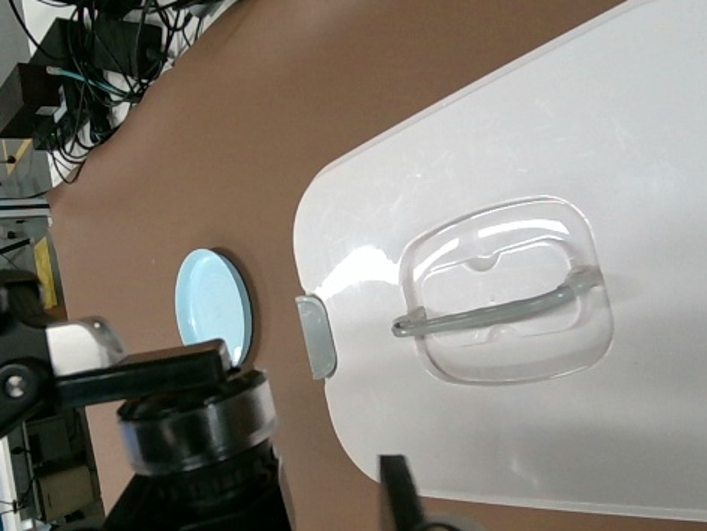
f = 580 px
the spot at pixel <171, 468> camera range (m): 0.118
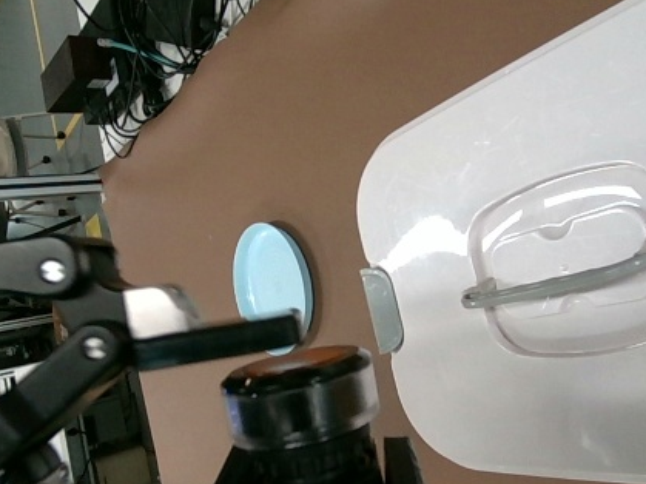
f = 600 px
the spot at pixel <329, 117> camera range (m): 0.701
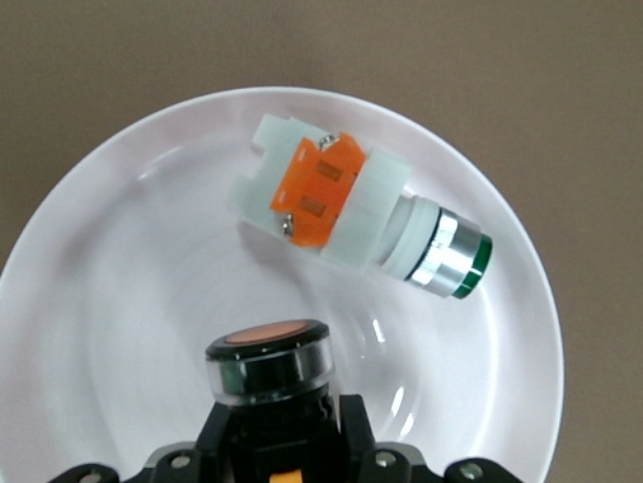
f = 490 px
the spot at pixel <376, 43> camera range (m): 0.176
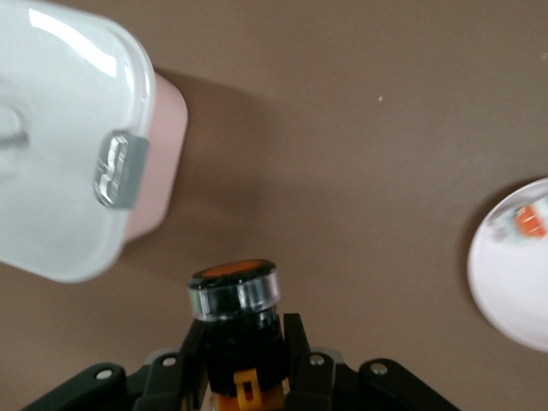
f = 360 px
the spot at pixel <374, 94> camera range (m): 0.395
